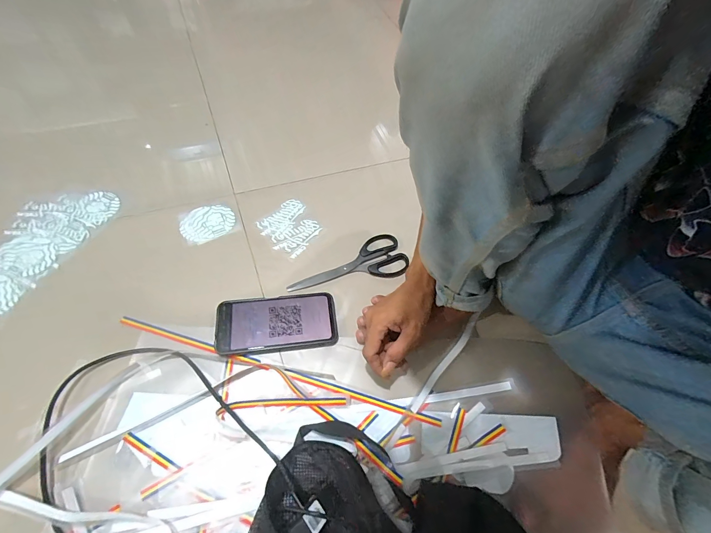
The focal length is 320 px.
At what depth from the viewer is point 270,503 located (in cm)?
33.3

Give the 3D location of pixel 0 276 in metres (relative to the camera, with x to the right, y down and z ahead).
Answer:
(-0.544, 0.015, 0.488)

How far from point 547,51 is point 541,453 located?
436 mm

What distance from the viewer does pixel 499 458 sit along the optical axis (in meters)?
0.393

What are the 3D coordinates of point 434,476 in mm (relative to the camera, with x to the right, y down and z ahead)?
(98, 258, 391)

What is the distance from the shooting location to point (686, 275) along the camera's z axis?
8.46 inches

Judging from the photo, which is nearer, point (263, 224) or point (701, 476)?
point (701, 476)

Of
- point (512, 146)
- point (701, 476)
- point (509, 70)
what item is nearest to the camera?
point (509, 70)

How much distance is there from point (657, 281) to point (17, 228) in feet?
2.871

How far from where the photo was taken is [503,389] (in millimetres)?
424

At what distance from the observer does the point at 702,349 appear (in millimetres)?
257

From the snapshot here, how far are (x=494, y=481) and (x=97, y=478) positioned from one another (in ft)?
1.532

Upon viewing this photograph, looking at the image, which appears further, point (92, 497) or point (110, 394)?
point (110, 394)

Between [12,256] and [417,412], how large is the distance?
2.186ft

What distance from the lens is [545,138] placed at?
0.135 m

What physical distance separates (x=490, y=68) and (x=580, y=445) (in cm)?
44.5

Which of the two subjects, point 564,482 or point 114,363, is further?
point 114,363

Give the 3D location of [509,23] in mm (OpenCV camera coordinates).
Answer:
(51, -81, 106)

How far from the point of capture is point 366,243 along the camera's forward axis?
1.823 feet

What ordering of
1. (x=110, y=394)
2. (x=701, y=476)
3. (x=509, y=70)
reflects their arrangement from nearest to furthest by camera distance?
(x=509, y=70)
(x=701, y=476)
(x=110, y=394)

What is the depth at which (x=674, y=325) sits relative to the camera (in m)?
0.272

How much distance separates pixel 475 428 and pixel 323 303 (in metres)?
0.265

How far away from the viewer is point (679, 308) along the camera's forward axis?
26.9 cm
